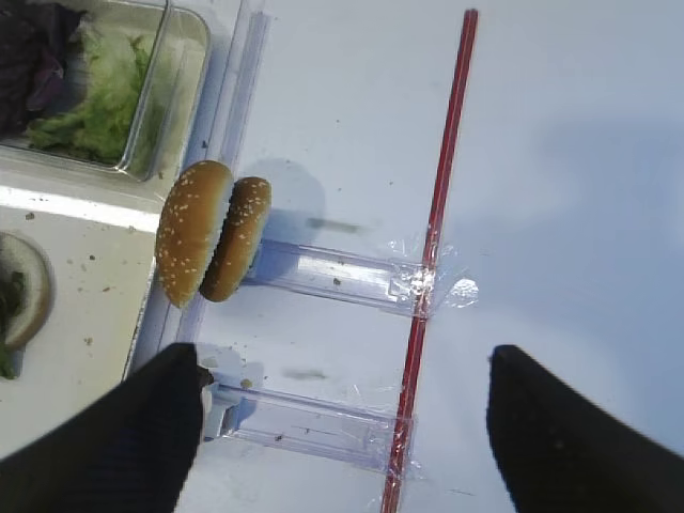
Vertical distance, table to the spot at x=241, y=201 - 8 centimeters
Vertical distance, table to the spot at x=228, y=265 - 9 centimeters
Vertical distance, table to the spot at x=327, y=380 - 0 centimeters
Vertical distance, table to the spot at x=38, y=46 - 3 centimeters
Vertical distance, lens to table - 39 centimeters
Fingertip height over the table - 26 centimeters
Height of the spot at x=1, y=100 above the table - 4 centimeters
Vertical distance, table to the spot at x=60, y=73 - 3 centimeters
